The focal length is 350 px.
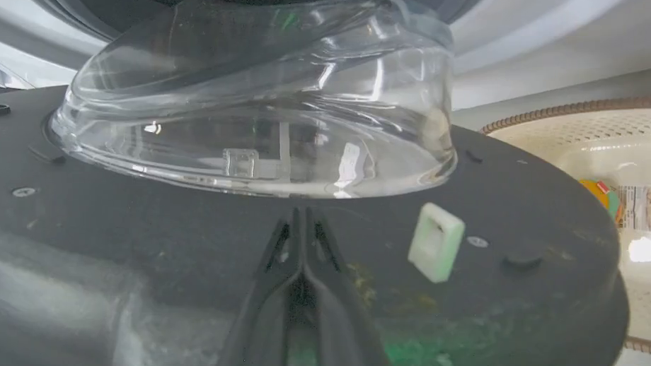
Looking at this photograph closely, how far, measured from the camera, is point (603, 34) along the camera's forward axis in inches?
10.84

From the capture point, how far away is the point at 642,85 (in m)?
0.39

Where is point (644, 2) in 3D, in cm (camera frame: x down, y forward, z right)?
(-11.0, 22.3, 19.4)

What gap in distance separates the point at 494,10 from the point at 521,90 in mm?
216

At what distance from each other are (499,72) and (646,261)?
30.7cm

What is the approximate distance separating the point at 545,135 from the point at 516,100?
74 mm

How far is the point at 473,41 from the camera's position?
1.053ft

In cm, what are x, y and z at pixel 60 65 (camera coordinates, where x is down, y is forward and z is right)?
(-13.5, 36.5, -30.0)

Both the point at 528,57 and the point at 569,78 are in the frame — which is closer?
the point at 528,57

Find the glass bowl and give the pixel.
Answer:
(267, 123)

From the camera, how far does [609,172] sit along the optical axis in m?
0.47

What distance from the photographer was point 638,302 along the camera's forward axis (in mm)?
445

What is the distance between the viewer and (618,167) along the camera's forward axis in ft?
1.53

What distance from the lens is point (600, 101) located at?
369 mm

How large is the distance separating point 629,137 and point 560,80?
0.11 m

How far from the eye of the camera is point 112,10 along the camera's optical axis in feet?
1.03
